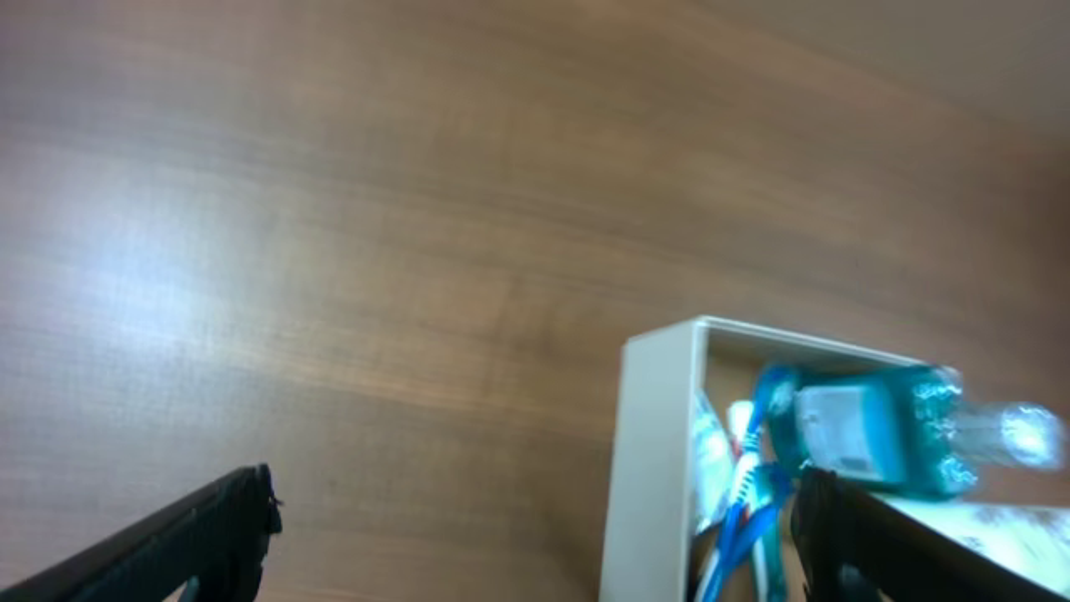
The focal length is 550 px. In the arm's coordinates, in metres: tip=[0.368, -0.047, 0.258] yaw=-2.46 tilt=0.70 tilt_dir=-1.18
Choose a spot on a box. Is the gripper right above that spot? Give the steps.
Box: pixel (681, 357)
Spot straight below the gripper: (435, 437)
Error right in the image ~ 0.129 m
Error up in the image ~ 0.048 m
Image right, in the arm's axes = (cos(yaw), sin(yaw)) = (cos(-2.46), sin(-2.46)) = (-0.777, -0.630)
Image up, in the arm's axes = (-sin(yaw), cos(yaw)) = (0.630, -0.777)
Move = error right * image right + error up * image up = 0.129 * (-0.777, -0.630) + 0.048 * (0.630, -0.777) = (-0.070, -0.119) m
New position = tip + move = (0.368, -0.047) + (-0.070, -0.119) = (0.298, -0.166) m
Length of the move = sqrt((-0.070)**2 + (-0.119)**2) = 0.138 m
Lined up (within 0.02 m)? 0.138 >= 0.02, so no
